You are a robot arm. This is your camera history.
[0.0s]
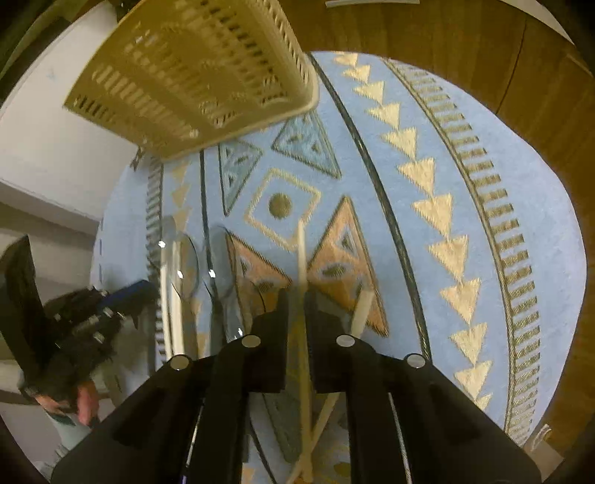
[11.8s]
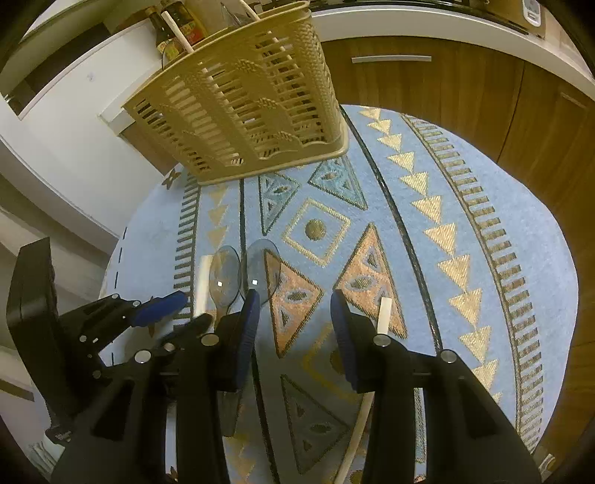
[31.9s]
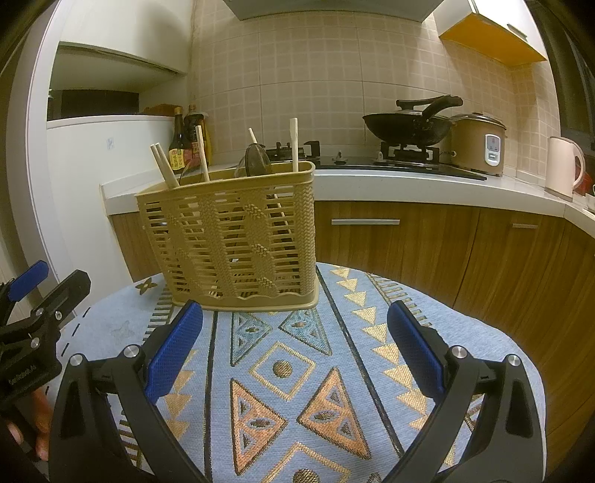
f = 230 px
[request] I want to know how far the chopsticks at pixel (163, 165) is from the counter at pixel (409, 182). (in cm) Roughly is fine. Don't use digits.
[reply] forty-one centimetres
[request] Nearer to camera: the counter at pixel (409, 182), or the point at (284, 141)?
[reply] the counter at pixel (409, 182)
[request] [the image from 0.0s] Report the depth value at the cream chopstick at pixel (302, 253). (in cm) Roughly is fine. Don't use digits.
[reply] fifteen centimetres
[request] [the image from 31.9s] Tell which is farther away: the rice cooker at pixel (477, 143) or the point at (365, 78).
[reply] the point at (365, 78)
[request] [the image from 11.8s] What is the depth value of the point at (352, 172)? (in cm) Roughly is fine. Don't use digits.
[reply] twenty centimetres
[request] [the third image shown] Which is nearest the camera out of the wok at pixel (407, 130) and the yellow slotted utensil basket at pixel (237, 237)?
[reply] the yellow slotted utensil basket
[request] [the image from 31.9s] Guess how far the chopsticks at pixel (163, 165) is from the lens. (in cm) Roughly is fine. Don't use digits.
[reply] seventeen centimetres
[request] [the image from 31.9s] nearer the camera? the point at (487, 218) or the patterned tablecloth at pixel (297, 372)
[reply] the patterned tablecloth at pixel (297, 372)
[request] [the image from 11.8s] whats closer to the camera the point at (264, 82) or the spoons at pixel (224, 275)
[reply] the point at (264, 82)
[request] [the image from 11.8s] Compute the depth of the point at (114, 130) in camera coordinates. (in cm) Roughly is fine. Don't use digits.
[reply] forty-four centimetres
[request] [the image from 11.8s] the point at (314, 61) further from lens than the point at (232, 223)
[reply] no
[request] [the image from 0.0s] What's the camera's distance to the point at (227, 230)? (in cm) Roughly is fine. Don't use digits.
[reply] seventeen centimetres
